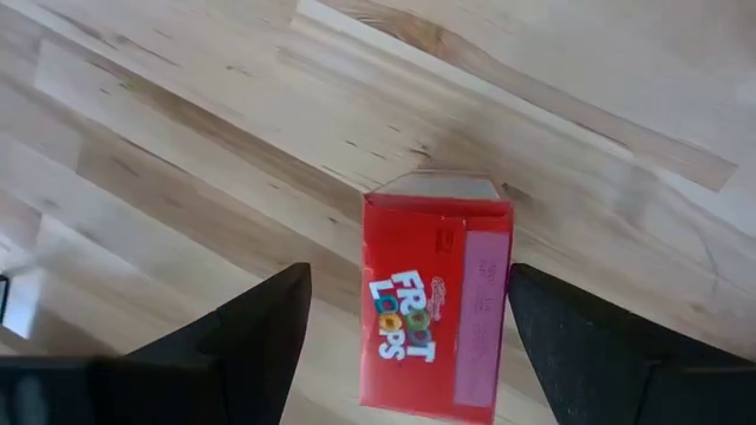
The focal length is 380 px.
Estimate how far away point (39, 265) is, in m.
0.310
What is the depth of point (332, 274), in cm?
25.4
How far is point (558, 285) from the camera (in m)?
0.092
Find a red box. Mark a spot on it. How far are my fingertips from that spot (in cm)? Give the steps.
Where the fingertips would meet: pixel (415, 282), depth ≈ 11.0 cm
Red box: pixel (437, 246), depth ≈ 10.5 cm
Forward = object depth - fingertip depth = 10.5 - 11.0 = -0.5 cm
Right of the fingertips ≈ 0.6 cm
Down from the fingertips ≈ -1.1 cm
Total distance = √(forward² + right² + down²) = √((-0.5)² + 0.6² + (-1.1)²) = 1.3 cm
